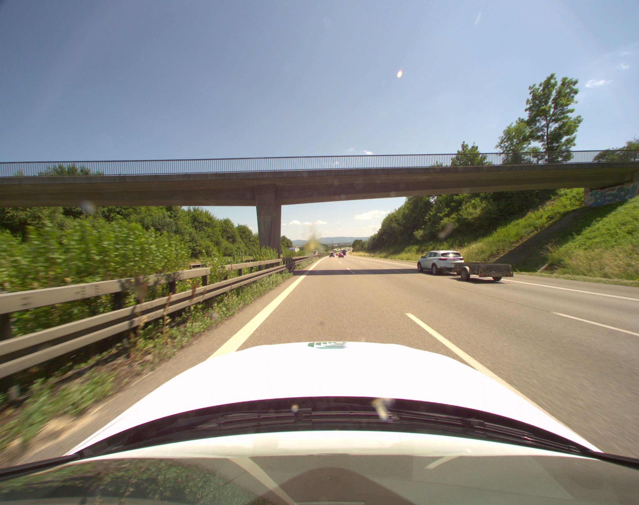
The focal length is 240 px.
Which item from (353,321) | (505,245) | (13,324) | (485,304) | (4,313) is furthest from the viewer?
(505,245)

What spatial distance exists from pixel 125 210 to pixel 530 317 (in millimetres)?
43389

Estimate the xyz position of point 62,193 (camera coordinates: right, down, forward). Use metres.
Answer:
(-18.06, -3.94, 16.55)

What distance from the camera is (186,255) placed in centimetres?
479

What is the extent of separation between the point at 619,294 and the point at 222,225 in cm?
6921

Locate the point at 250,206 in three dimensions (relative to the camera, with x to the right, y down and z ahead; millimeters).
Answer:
(-6071, -3604, 19709)

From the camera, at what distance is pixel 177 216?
43.6m

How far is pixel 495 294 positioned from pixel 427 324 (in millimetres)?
5197

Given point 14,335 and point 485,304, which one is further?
point 485,304

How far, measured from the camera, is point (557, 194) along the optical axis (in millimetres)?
29187

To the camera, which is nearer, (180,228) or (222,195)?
(222,195)

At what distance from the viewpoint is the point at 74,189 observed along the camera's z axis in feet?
53.1

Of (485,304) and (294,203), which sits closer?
(485,304)

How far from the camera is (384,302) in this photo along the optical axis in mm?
7233

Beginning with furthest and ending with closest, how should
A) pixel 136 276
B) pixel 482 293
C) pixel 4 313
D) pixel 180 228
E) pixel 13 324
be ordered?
pixel 180 228 > pixel 482 293 > pixel 136 276 > pixel 13 324 > pixel 4 313

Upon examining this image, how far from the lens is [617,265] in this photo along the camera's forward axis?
1320 centimetres

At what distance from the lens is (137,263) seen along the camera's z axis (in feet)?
12.9

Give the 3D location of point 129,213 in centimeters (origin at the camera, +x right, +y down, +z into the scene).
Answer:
(-2849, -543, 3500)

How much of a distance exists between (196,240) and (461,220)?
155 feet

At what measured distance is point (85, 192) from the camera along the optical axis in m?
16.7

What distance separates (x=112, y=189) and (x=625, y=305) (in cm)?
2560

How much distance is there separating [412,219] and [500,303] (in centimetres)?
5728

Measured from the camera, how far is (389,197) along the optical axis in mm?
20637
